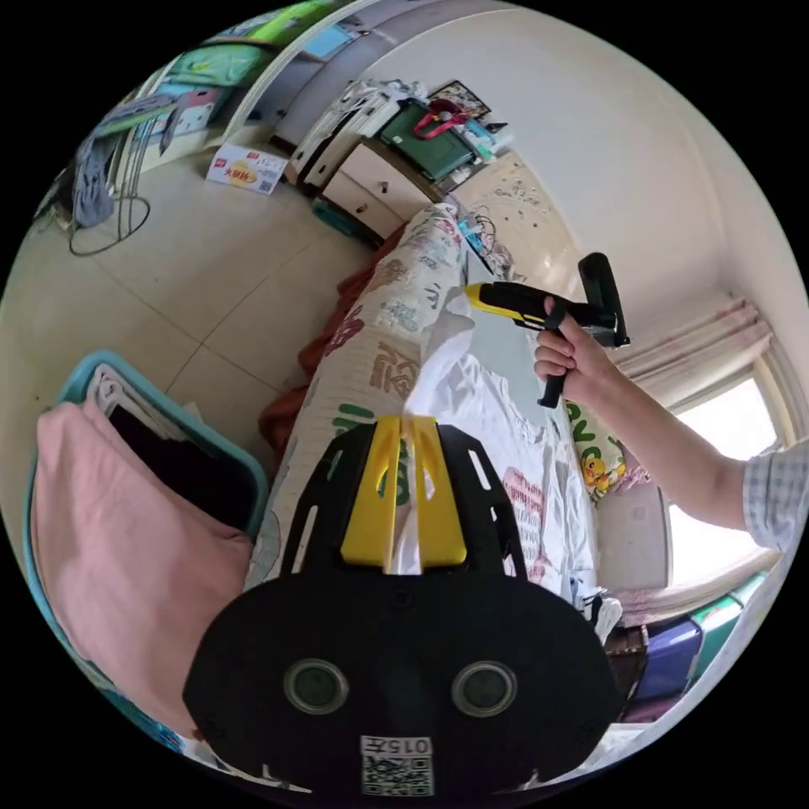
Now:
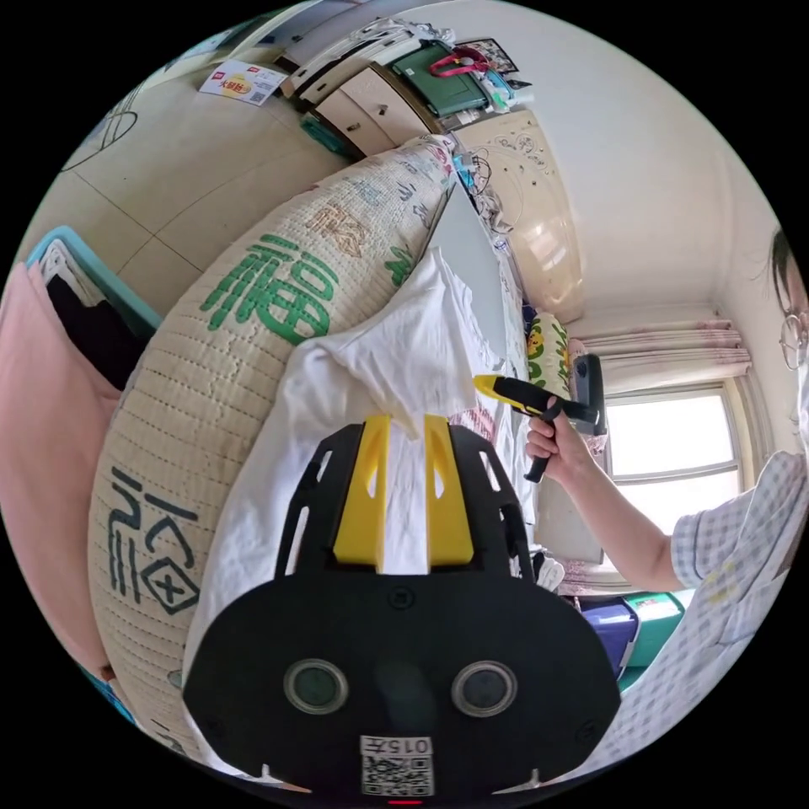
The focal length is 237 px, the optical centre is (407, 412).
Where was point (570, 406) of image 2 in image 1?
moved
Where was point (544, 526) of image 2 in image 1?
[606, 563]
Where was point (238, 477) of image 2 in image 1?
hidden
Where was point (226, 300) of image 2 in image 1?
hidden
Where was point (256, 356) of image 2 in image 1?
hidden
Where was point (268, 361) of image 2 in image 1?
hidden
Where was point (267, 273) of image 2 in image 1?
hidden
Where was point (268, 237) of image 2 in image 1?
[346, 408]
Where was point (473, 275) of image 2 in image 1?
[504, 354]
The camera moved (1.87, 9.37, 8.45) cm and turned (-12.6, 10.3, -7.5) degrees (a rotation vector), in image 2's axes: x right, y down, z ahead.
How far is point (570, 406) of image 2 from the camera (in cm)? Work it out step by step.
In image 1: it moved, so can't triangulate
Depth ≈ 25.4 cm
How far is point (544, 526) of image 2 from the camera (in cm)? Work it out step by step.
In image 1: (606, 563)
Lens distortion: too large to triangulate
Depth ≈ 167.3 cm
